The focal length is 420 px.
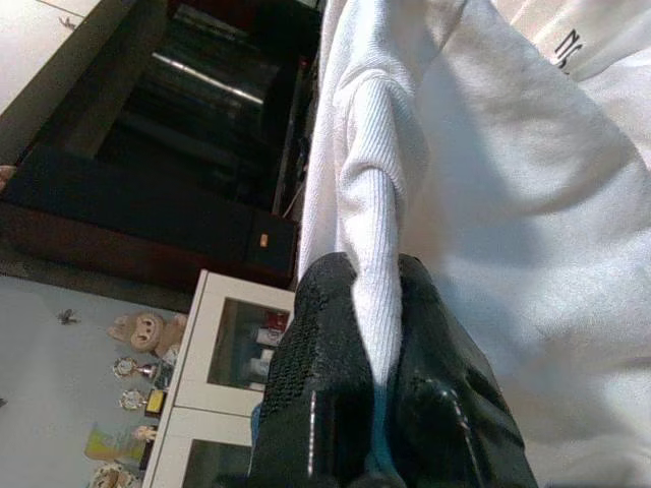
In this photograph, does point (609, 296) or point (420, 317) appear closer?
point (420, 317)

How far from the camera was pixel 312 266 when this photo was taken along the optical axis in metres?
0.076

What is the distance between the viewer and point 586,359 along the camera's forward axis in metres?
0.109

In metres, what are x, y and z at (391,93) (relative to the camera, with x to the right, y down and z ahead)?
(0.013, -0.031, 0.085)

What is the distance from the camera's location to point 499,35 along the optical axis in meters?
0.107

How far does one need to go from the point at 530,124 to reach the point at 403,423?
9.0 cm

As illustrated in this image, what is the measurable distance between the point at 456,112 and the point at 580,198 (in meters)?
0.042

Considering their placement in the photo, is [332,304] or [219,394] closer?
[332,304]

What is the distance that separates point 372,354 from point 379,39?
0.072 m

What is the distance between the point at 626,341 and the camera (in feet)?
0.354

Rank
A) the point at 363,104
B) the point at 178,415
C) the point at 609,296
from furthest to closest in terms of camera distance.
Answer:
the point at 178,415 > the point at 609,296 > the point at 363,104

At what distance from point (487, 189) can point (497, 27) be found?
0.137ft

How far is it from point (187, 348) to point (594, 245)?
1063 mm

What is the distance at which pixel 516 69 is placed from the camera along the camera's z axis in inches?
4.23

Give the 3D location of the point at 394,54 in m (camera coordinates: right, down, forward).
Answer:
(0.015, -0.044, 0.094)

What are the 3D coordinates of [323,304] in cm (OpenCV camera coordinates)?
(-0.1, 0.9, 6.5)

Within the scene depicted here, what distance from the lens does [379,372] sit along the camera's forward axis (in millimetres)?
61

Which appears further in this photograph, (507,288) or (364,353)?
(507,288)

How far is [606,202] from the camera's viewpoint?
11.3 centimetres

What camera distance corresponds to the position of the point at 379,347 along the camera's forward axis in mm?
62

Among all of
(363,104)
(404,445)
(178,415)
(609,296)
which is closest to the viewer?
(404,445)

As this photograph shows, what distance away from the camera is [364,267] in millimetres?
67

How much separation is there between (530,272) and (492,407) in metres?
0.062
